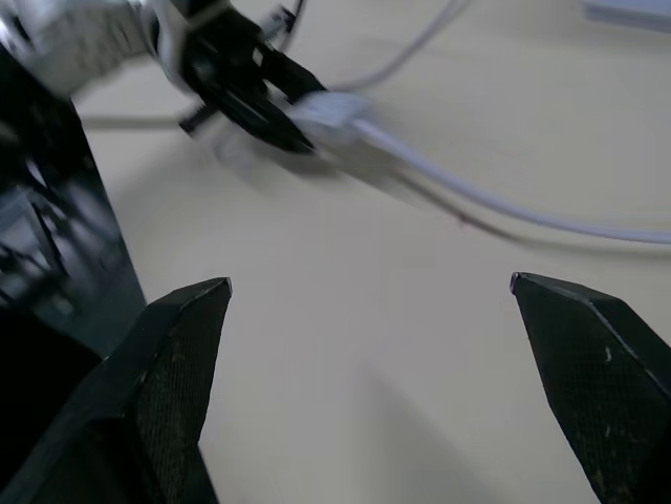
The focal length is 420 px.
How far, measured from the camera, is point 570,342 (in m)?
0.078

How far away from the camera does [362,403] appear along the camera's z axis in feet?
0.571

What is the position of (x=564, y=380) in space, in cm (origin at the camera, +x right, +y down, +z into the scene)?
(4.6, 2.5, 8.0)

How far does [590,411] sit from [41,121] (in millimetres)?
356

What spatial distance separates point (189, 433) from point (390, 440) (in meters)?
0.109

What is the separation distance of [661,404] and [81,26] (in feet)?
1.075

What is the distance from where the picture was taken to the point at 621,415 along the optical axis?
0.064 meters

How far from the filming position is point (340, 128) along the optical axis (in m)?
0.248

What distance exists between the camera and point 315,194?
0.863 ft

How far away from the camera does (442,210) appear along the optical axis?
22.3 cm

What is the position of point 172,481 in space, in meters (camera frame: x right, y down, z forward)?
(-0.025, 0.037, 0.066)

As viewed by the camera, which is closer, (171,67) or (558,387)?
(558,387)

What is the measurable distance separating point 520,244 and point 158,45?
249 millimetres

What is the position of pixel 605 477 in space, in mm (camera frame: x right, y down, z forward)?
(46, 37, 68)

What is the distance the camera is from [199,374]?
8.0cm

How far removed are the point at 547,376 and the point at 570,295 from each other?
0.019 metres

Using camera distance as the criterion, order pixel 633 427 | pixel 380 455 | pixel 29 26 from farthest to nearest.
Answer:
pixel 29 26 > pixel 380 455 > pixel 633 427

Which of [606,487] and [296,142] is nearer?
[606,487]

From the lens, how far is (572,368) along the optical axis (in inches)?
3.03

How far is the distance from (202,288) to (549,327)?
7.4 cm

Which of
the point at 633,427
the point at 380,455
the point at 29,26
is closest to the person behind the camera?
the point at 633,427

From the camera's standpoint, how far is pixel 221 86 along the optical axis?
0.870 feet

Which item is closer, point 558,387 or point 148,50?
point 558,387
